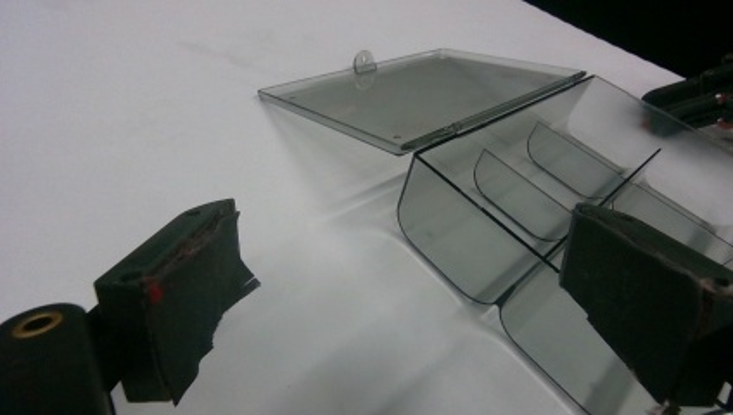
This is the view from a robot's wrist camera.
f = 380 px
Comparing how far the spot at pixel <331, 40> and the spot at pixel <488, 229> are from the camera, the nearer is the spot at pixel <488, 229>.
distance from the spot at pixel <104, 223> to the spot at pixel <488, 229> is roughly 15.5 centimeters
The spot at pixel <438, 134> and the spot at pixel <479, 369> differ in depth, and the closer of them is the spot at pixel <479, 369>.
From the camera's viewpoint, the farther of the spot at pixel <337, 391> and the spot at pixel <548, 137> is the spot at pixel <548, 137>.
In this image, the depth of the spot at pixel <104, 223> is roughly 15.6 centimeters.
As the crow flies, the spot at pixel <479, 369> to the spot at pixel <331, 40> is 27.6 centimeters.
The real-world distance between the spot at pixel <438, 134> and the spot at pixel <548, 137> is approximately 12.2 centimeters.
